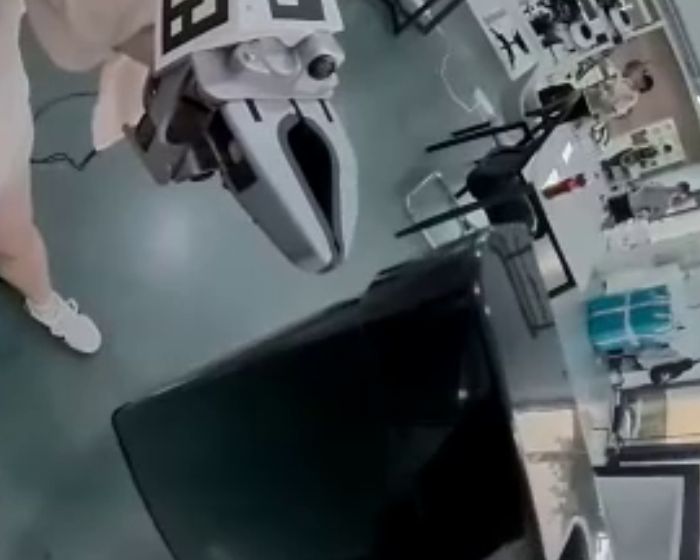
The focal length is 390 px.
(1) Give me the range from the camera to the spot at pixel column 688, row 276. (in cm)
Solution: 397.7 centimeters
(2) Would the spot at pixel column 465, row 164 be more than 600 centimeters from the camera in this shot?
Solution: No
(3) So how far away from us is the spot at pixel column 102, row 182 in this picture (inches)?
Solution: 47.0 inches
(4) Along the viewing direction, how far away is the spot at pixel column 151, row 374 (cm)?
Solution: 110.9 centimeters
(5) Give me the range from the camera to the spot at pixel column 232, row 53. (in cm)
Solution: 20.5 centimeters
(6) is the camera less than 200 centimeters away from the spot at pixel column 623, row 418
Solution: No
